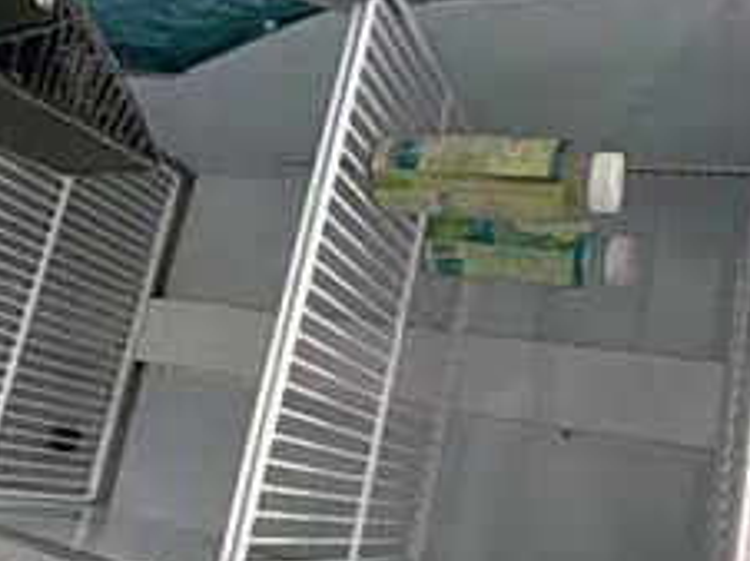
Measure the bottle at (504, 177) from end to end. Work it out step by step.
Actual size ≈ 17.5 cm
Endpoints: (372, 173), (621, 182)
Apparent size = √((621 − 372)² + (182 − 173)²) = 249 px
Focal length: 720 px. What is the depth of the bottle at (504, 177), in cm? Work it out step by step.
Distance from the camera = focal length × actual size ÷ apparent size = 720 × 17.5 ÷ 249 = 50.6 cm
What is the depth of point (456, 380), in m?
0.79
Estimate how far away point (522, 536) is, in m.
0.74
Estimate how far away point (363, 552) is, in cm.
66.3
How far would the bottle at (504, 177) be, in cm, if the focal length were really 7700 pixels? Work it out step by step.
Distance from the camera = focal length × actual size ÷ apparent size = 7700 × 17.5 ÷ 249 = 541.2 cm
